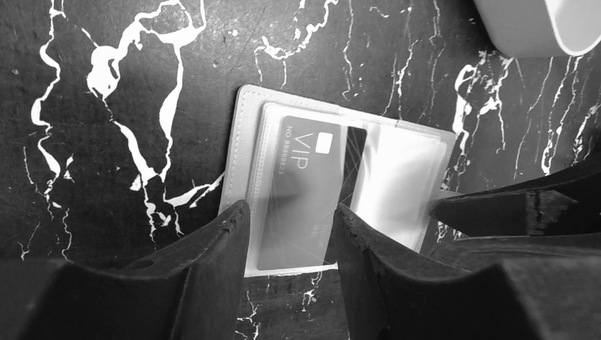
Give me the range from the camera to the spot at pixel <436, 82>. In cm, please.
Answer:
20.2 cm
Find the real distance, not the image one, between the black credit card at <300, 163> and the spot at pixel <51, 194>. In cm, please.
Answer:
11.4 cm
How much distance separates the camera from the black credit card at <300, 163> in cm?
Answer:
16.6 cm
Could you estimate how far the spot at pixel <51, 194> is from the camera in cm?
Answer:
12.7 cm
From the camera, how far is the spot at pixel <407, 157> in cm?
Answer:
19.9 cm
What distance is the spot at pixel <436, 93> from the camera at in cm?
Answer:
20.4 cm
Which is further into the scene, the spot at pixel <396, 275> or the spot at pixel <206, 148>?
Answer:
The spot at pixel <206, 148>
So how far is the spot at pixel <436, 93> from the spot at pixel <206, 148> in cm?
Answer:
15.5 cm
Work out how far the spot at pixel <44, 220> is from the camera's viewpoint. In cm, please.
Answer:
12.9 cm
